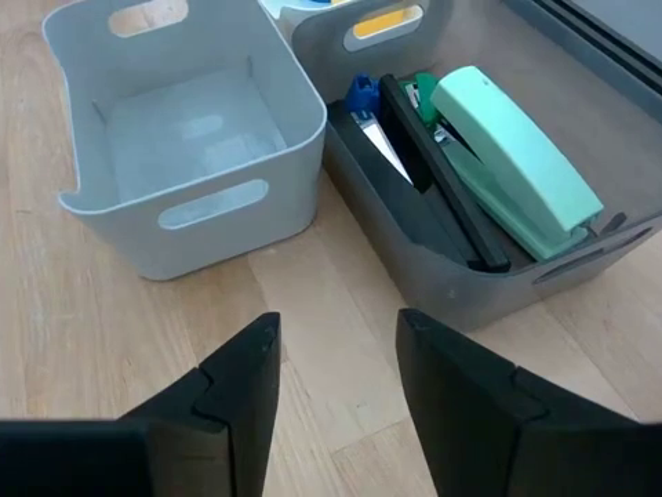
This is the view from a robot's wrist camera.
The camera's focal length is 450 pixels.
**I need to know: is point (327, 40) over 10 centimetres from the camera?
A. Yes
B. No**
A. Yes

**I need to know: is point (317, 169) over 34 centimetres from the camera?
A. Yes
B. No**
B. No

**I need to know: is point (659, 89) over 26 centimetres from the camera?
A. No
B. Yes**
B. Yes

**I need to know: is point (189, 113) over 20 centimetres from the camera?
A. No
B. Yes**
B. Yes

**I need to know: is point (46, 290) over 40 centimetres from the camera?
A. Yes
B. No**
B. No

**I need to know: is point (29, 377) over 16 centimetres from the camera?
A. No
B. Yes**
B. Yes

